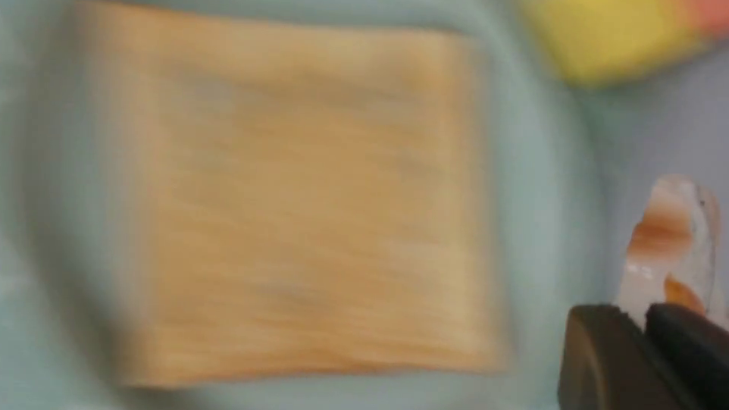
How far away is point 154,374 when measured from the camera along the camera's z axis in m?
0.216

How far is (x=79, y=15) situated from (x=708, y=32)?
0.214 meters

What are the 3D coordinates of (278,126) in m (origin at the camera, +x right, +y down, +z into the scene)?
(-0.028, -0.025, 0.220)

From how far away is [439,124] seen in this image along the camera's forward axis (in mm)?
235

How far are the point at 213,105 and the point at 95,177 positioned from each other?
50 mm

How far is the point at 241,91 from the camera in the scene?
8.62 inches

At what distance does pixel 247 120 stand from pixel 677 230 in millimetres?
131

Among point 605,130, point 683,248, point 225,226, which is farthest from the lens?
point 605,130

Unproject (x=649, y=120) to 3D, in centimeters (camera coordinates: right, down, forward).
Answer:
(11.1, -3.3, 27.1)

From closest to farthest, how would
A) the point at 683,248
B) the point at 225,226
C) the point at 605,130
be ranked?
the point at 683,248, the point at 225,226, the point at 605,130

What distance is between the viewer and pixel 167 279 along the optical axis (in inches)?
8.50

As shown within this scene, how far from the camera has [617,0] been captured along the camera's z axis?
23.5cm

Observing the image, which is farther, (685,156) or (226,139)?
(685,156)

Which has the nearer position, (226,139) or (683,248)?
(683,248)

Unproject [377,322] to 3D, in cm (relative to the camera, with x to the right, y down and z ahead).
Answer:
(0.4, 3.9, 22.6)

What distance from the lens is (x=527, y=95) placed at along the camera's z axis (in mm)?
248

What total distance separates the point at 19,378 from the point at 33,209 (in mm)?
56

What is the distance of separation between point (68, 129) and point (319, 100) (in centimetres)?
8.6

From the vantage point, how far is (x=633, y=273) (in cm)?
13.6

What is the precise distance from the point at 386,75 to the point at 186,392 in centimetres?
12.6

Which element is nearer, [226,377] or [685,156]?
[226,377]

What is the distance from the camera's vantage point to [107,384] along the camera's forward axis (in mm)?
224

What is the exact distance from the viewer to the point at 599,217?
257 millimetres
